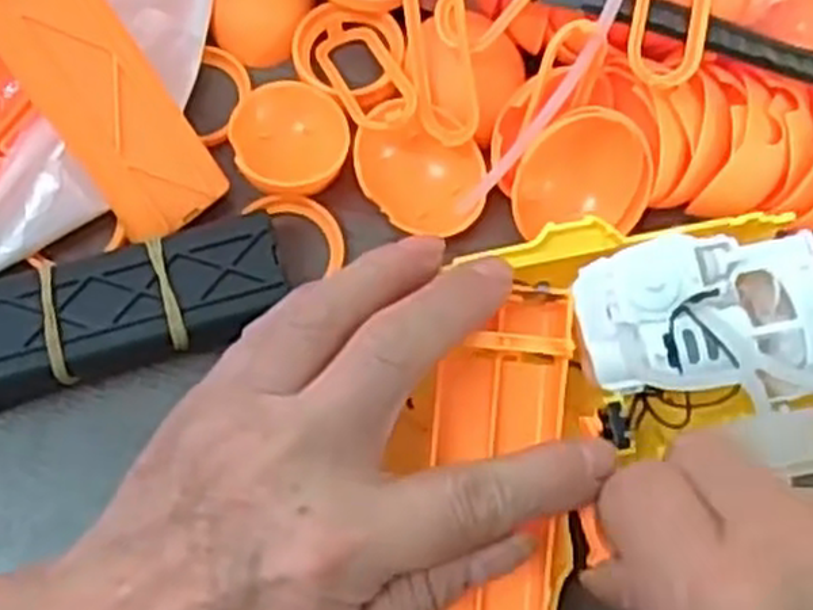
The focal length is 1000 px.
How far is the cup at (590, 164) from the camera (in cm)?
29.1
